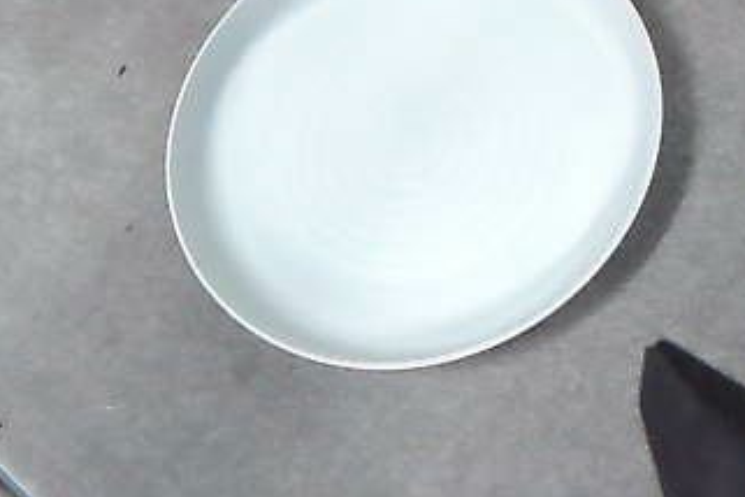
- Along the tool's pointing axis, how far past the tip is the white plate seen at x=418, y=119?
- 26.5 cm more.
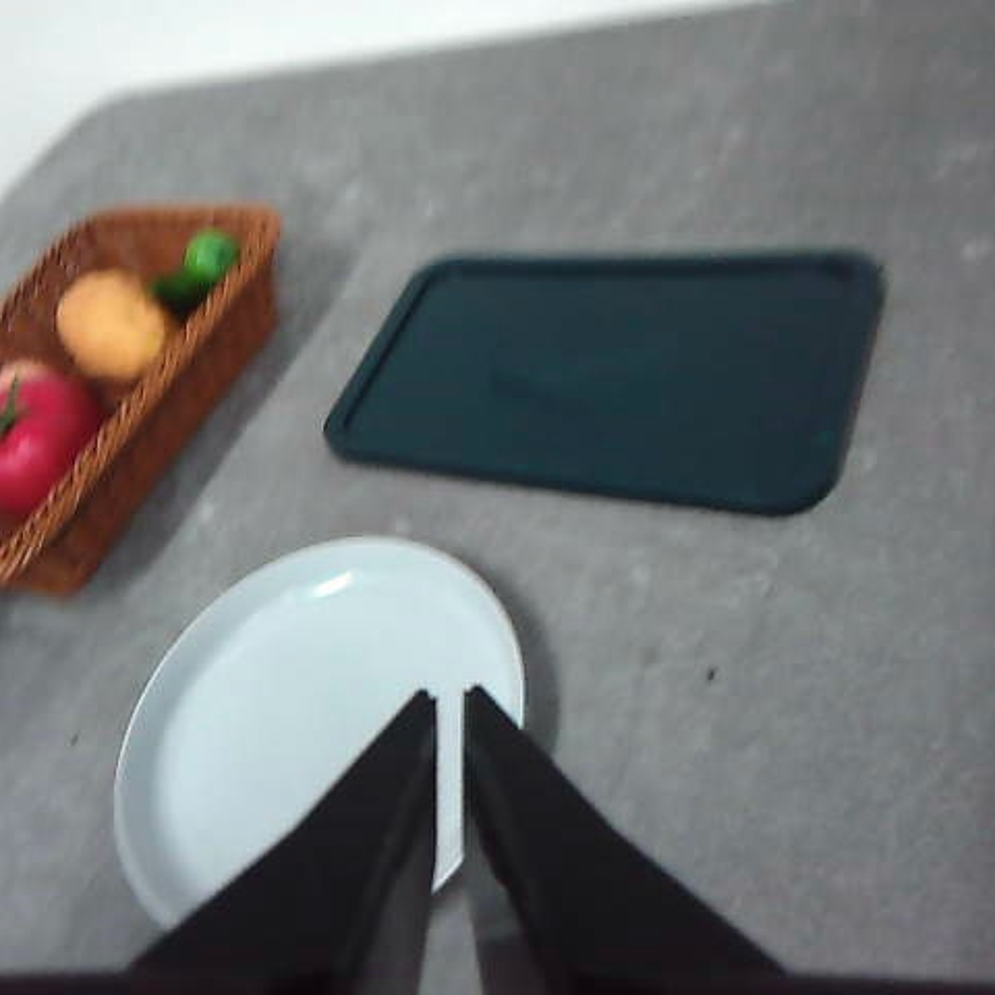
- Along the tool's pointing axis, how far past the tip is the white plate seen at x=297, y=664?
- 26.8 cm more.
